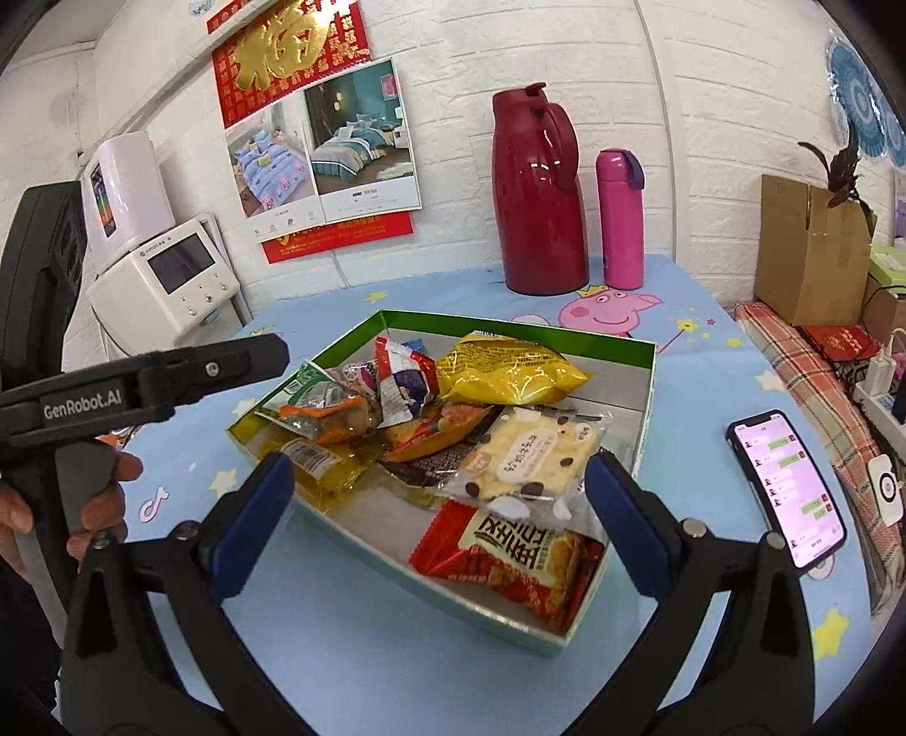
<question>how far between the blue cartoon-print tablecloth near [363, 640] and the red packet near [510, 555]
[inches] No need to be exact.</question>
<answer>Measured in 3D, the distance from the blue cartoon-print tablecloth near [363, 640] to the red packet near [510, 555] is 4 inches.</answer>
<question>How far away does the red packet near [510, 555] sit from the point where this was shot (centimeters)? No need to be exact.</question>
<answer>The camera is separated from the red packet near [510, 555] by 15 centimeters.</answer>
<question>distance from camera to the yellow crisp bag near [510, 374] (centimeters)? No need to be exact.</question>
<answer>The yellow crisp bag near [510, 374] appears at a camera distance of 21 centimeters.</answer>
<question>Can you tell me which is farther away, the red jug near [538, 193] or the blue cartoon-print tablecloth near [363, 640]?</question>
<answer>Of the red jug near [538, 193] and the blue cartoon-print tablecloth near [363, 640], the more remote from the camera is the red jug.</answer>
